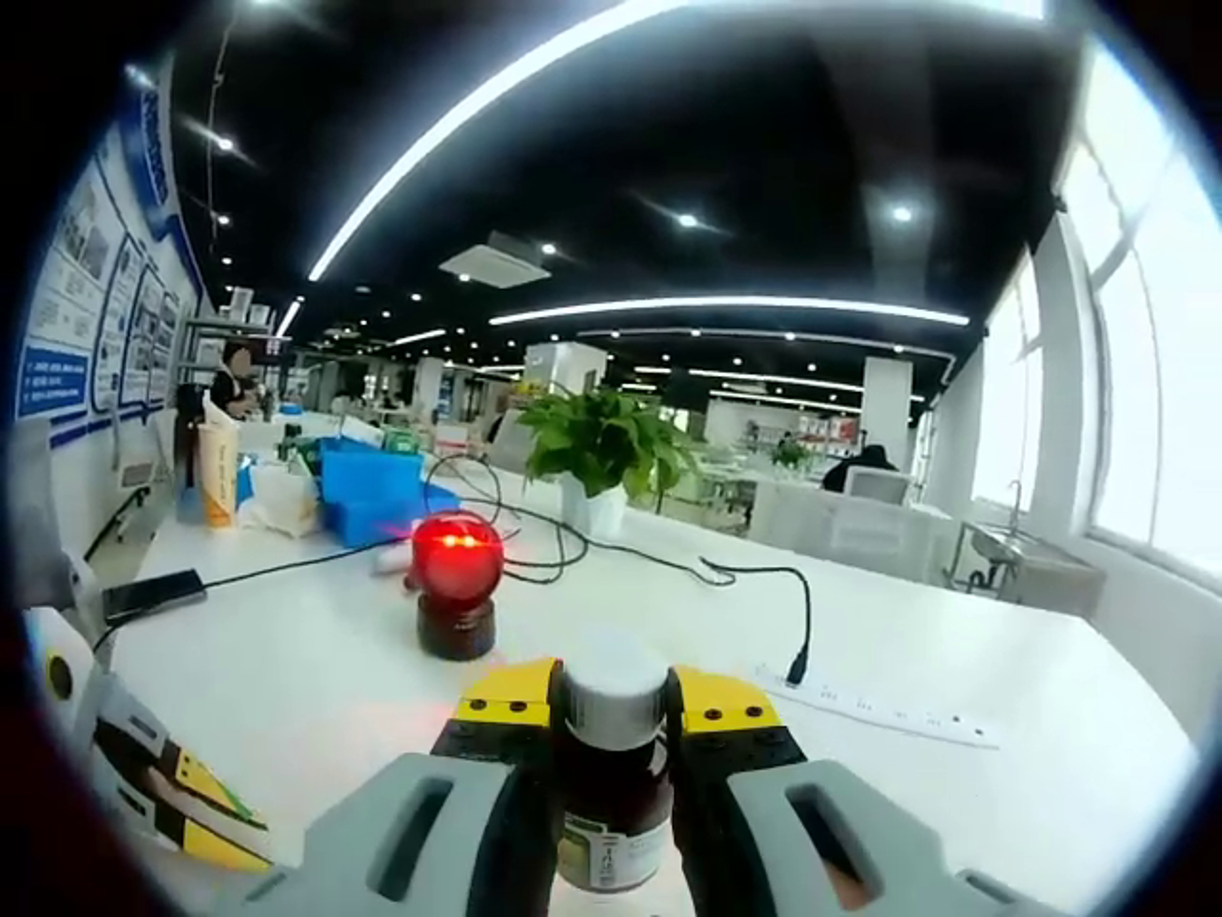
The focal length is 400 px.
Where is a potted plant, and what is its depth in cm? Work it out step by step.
Pixel: (600, 440)
Edges: (552, 393), (638, 493)
Apparent span = √((638 − 552)² + (493 − 393)²) = 132 px
Actual span ≈ 25.9 cm
Distance from the camera = focal length × actual span ÷ apparent span = 400 × 25.9 ÷ 132 = 78.5 cm
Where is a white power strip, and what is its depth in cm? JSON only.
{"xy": [821, 696], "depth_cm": 33.7}
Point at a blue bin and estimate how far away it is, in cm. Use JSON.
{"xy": [363, 524], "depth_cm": 51.0}
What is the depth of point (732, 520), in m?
4.304
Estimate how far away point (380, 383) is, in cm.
506.6
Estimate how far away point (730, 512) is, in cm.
433.2
